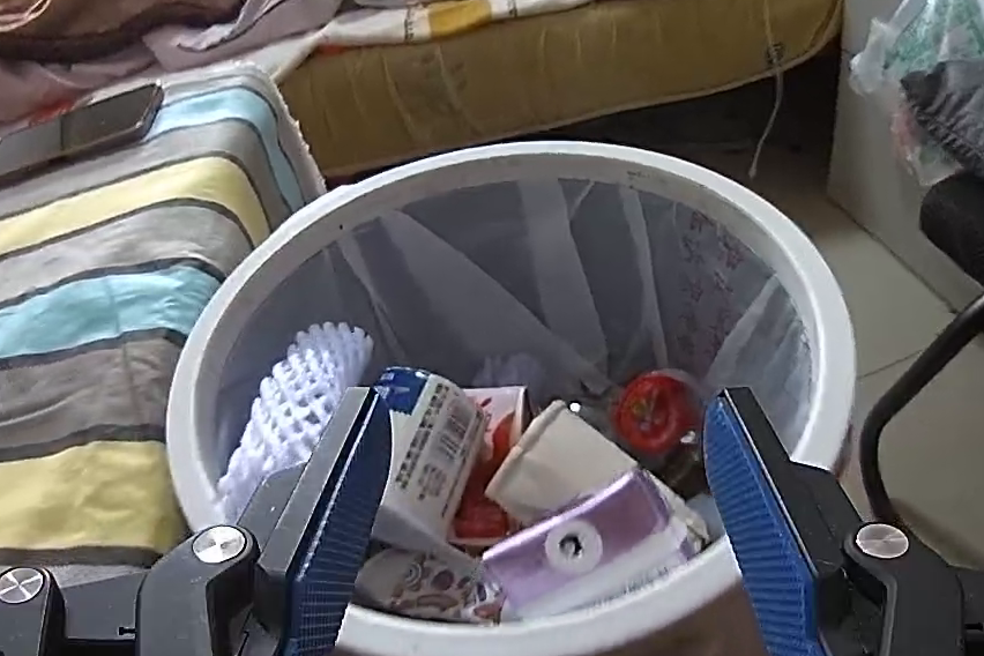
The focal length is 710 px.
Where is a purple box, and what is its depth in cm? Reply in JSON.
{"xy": [582, 544], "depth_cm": 18.2}
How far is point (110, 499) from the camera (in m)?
0.192
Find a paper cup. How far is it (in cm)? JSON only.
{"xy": [559, 446], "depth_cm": 26.3}
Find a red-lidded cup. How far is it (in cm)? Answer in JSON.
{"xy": [657, 405], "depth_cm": 31.1}
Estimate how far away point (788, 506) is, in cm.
8.4
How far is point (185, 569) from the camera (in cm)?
6.6
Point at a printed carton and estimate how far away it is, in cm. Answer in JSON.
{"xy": [432, 446], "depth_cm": 24.8}
